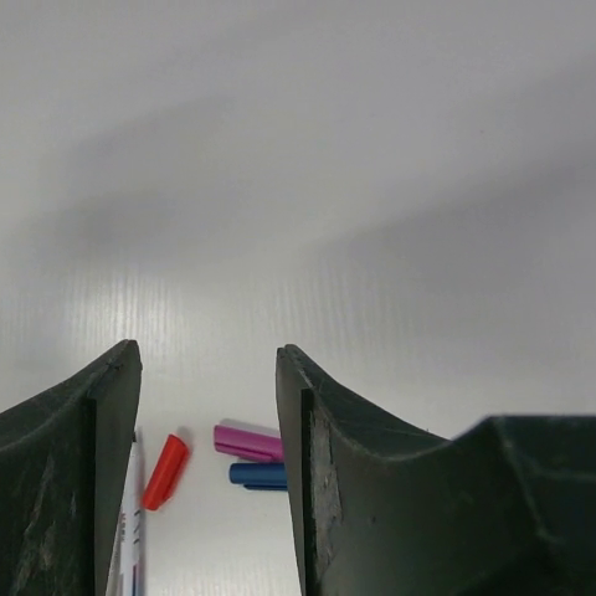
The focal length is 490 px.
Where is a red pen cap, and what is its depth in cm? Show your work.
Position in the image: (174, 456)
Edge pixels: (151, 509), (180, 441)
Span in the image = sqrt((180 - 151)^2 + (509 - 441)^2) = 74 px
Actual span: about 4.1 cm
Distance from the camera = focal length * actual span / span in the image = 490 * 4.1 / 74 = 27.1 cm
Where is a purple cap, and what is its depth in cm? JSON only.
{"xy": [243, 443], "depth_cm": 26.2}
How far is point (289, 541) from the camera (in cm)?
25.0
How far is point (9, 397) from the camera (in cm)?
32.7
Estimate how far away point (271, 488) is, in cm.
25.5
